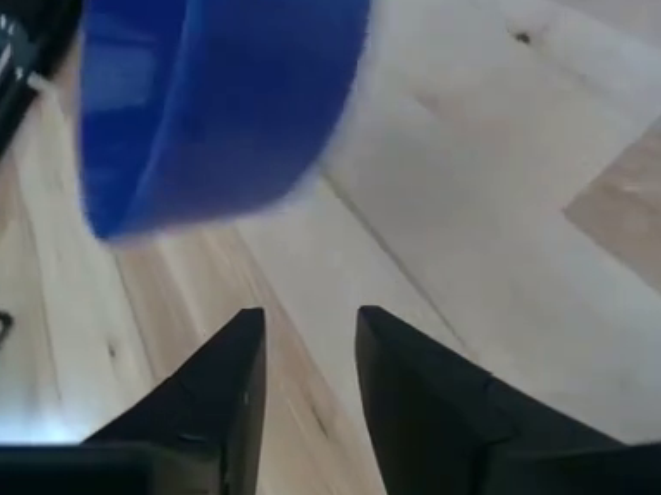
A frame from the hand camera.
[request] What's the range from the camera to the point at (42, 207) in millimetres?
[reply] 413 mm
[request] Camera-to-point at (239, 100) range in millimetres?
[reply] 106 mm
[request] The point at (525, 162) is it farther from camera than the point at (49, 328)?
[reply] no
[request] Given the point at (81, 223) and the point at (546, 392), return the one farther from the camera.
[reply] the point at (81, 223)
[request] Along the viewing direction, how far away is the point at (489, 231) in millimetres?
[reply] 172 mm
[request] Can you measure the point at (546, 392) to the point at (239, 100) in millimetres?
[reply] 107 mm
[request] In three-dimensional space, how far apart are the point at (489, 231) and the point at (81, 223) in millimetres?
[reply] 282 mm
